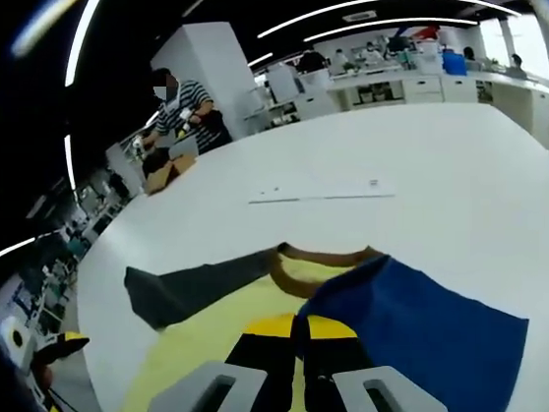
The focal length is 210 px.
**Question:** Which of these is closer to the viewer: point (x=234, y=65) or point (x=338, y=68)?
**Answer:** point (x=234, y=65)

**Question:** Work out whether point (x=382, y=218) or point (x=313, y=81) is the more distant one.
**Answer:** point (x=313, y=81)

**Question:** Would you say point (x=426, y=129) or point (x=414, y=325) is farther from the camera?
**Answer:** point (x=426, y=129)

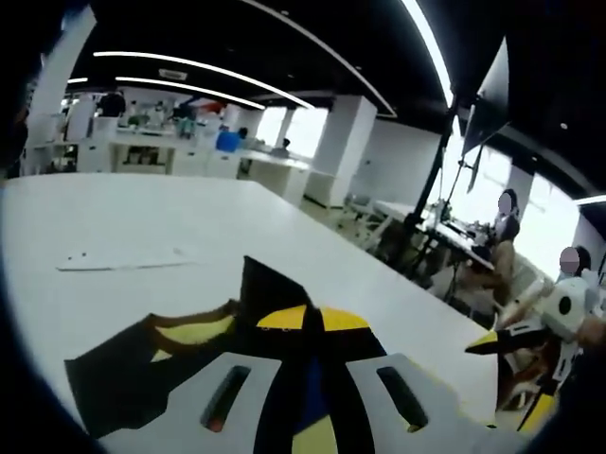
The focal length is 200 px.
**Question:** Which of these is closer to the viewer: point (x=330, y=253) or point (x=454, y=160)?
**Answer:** point (x=330, y=253)

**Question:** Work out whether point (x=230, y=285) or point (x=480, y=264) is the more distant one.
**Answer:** point (x=480, y=264)

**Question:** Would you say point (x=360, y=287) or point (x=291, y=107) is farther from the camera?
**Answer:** point (x=291, y=107)

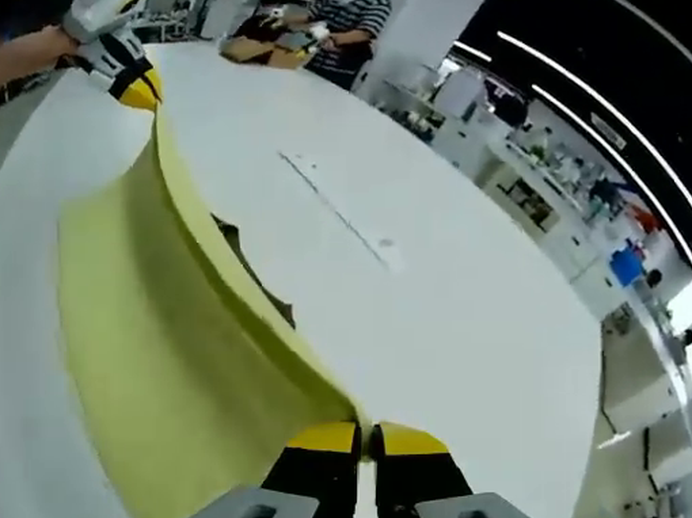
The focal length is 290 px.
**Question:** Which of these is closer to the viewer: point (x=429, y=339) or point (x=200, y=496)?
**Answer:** point (x=200, y=496)

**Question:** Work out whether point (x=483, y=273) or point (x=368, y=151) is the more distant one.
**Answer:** point (x=368, y=151)

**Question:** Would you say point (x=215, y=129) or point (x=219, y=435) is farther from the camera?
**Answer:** point (x=215, y=129)

